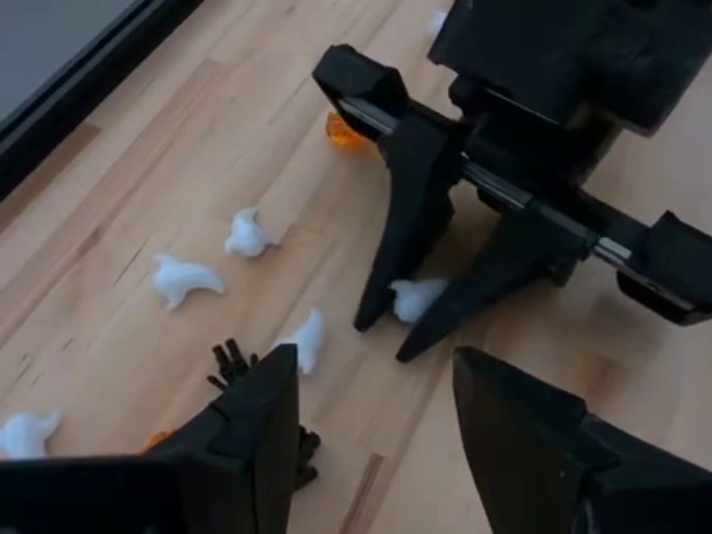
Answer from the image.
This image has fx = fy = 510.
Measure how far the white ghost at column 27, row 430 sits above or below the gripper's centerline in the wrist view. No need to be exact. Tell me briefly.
0.07 m down in the wrist view.
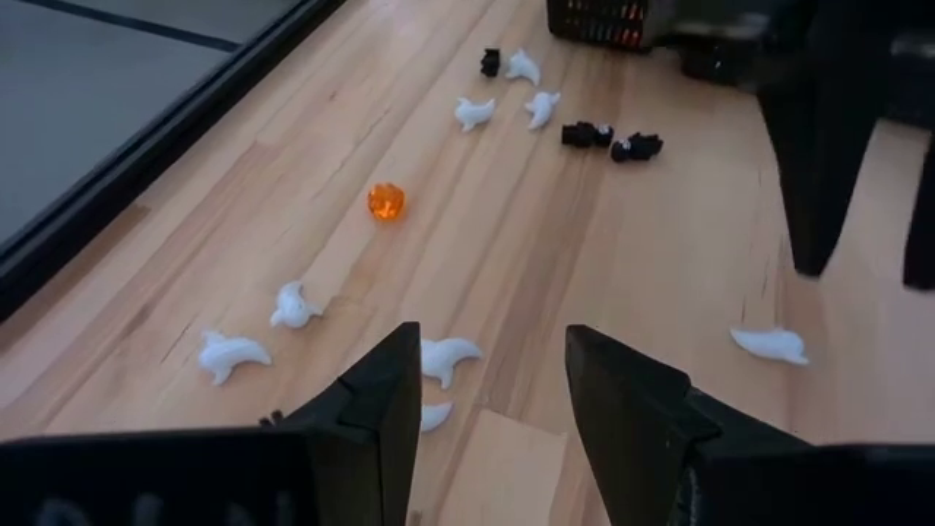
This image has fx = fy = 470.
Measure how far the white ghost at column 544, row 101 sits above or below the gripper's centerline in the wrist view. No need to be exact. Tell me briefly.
0.05 m up in the wrist view.
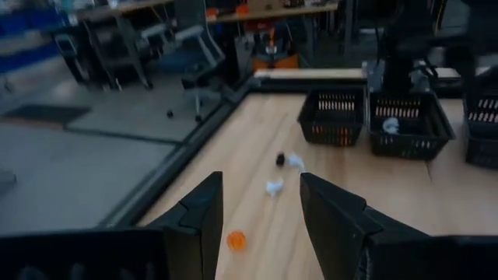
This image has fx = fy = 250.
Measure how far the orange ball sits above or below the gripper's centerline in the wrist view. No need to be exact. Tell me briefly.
0.16 m down in the wrist view.
